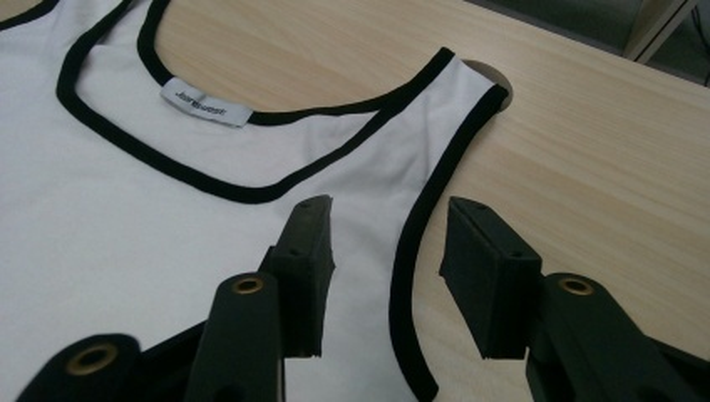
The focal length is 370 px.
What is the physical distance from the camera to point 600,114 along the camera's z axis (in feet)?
0.71

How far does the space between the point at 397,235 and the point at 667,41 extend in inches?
66.81

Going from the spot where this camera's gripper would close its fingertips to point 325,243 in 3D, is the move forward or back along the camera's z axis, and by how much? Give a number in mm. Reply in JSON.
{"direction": "back", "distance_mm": 27}

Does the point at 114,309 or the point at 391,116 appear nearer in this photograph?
the point at 114,309

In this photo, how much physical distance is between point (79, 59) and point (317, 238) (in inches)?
8.84

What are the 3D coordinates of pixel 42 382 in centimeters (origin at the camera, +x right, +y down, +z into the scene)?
(-4.2, 2.5, 4.9)

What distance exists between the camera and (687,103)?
8.90 inches

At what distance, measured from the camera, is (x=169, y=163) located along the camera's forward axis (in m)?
0.18

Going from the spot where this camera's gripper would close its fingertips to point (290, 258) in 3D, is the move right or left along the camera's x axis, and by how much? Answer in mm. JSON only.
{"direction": "left", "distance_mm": 21}

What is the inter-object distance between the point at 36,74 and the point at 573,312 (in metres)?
0.28

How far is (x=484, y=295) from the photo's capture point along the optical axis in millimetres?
75

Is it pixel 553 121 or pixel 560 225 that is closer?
pixel 560 225

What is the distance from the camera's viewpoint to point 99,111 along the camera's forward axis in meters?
0.20

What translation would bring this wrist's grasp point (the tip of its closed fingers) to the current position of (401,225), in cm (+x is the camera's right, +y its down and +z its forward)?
(1.3, 0.5, 6.1)

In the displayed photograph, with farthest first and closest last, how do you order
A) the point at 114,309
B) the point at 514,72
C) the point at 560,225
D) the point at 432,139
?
the point at 514,72
the point at 432,139
the point at 560,225
the point at 114,309

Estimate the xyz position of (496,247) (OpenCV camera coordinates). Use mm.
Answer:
(29, 9, 73)

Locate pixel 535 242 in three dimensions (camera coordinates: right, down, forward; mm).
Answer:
(86, 20, 172)

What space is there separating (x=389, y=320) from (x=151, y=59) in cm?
20.5

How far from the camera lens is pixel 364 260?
0.16 m

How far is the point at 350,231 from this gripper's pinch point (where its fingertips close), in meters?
0.06

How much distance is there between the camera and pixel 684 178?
195mm

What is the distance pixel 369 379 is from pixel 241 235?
0.08 metres

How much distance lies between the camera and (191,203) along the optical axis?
0.573 feet

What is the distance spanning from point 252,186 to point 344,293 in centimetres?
7.1

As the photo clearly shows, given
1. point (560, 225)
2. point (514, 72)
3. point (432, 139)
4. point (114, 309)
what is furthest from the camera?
point (514, 72)

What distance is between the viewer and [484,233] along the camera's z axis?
79 mm

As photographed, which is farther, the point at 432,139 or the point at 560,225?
the point at 432,139
